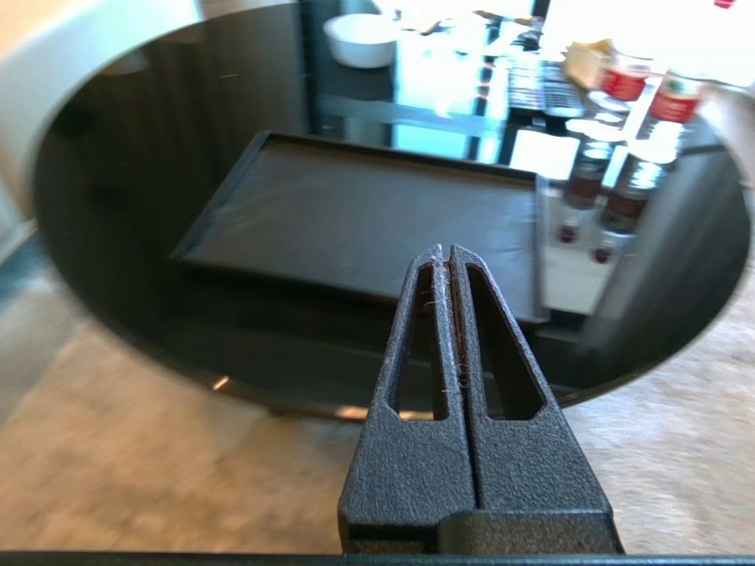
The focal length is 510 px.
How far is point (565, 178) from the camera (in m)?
0.648
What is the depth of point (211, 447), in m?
0.833
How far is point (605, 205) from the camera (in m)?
0.614
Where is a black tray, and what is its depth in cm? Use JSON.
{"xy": [326, 211], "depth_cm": 56.7}
